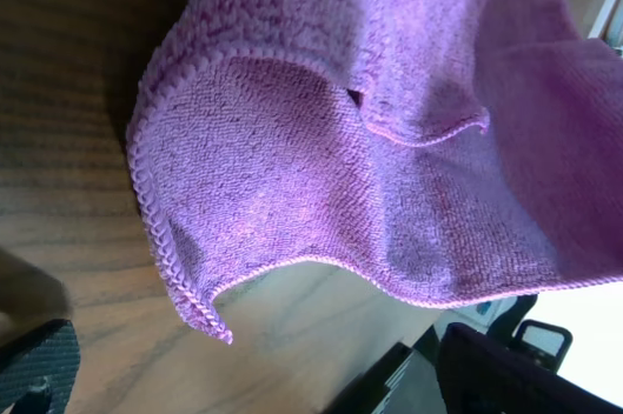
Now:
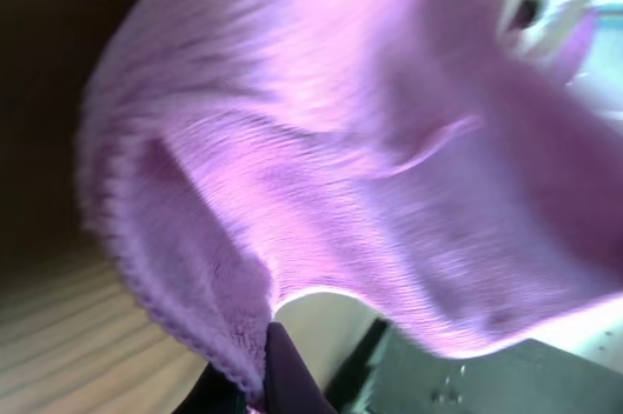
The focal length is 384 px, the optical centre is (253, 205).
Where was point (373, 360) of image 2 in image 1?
[391, 382]
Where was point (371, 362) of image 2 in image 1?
[389, 384]
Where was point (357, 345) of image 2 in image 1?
[373, 365]
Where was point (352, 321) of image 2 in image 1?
[373, 333]
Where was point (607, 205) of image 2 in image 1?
out of view
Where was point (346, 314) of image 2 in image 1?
[369, 322]
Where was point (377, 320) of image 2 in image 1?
[398, 344]
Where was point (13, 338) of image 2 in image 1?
[72, 187]
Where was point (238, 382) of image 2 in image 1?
on the gripper
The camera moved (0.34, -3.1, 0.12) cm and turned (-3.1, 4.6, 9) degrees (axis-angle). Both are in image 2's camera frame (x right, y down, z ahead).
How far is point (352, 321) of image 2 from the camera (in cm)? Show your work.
Same point in image 1: (373, 333)
Lens distortion: small
Without the rotation = (373, 333) rotated by (3.1, -4.6, -9) degrees = (355, 291)
Parallax in y = 291 − 321 = -30 px
Pixels from centre = 291 − 205 = 86 px
Depth = (focal length × move down − pixels from centre × move ahead) ÷ parallax = (384 × (-3.1) − 86 × 0.12) ÷ (-30) = (-1190.4 − 10.32) ÷ (-30) = -1200.72 ÷ (-30) = 40.0 cm
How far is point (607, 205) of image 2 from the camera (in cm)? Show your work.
Same point in image 1: out of view, so can't triangulate
Depth ≈ 16.4 cm
